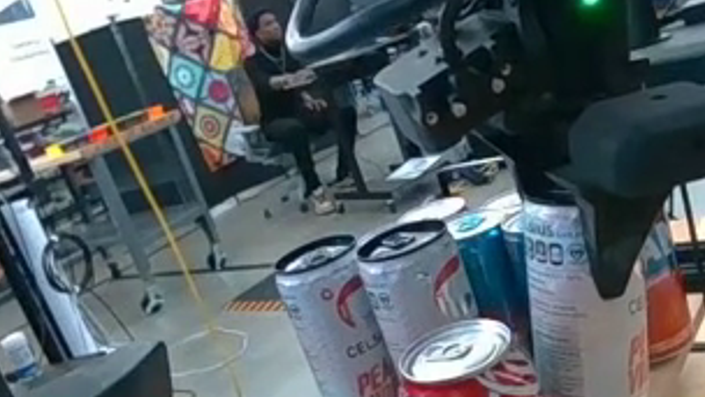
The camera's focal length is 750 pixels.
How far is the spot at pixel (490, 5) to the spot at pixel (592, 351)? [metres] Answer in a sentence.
I'd say 0.170 m.
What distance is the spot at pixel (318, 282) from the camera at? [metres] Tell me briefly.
Around 0.436 m.
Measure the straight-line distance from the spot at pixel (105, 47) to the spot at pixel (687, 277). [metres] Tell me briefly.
Roughly 5.097 m in a straight line.
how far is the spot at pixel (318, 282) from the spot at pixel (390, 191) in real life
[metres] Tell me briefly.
Close to 4.008 m.
